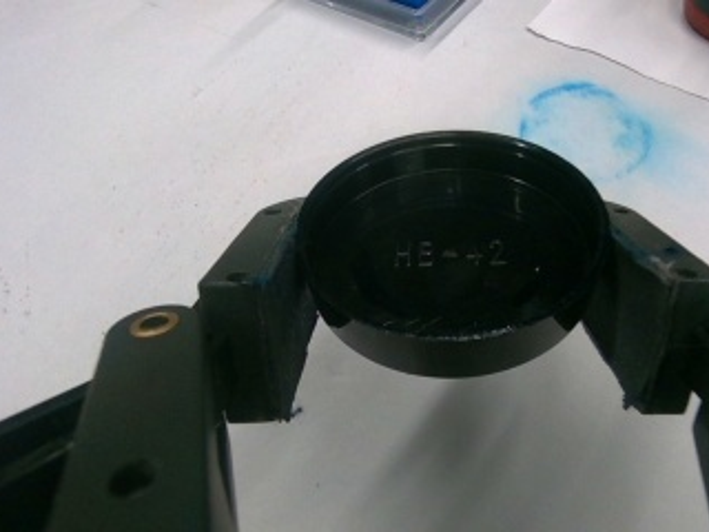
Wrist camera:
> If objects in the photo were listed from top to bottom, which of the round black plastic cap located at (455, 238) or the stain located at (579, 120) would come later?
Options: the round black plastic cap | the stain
the round black plastic cap
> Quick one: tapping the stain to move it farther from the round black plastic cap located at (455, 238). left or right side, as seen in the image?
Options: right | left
left
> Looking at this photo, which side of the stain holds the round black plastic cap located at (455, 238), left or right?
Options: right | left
left
